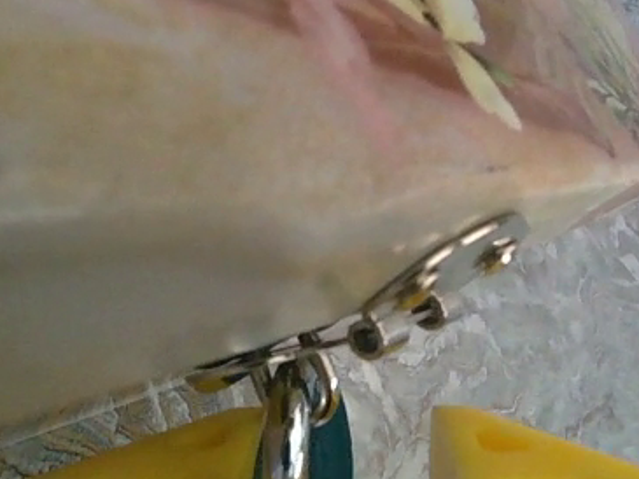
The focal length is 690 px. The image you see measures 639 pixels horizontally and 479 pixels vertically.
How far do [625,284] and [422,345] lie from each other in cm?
20.3

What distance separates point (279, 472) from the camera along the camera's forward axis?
0.071 m

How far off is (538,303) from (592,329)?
0.146 feet

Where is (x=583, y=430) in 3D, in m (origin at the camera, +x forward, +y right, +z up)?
(0.239, 0.091, -0.066)

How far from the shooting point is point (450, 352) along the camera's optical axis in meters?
0.199

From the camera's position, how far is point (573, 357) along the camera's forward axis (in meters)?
0.260

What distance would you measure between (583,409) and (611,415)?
24 mm

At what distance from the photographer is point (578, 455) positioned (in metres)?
0.076

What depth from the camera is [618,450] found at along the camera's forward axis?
253 millimetres

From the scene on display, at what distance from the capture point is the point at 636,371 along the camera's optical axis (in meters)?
0.302

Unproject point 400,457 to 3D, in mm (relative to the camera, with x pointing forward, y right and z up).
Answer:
(163, 19, -50)

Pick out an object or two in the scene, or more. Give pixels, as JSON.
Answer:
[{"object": "pink box", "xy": [125, 28]}]

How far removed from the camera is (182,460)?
7.6 centimetres

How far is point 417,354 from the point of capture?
0.187 metres
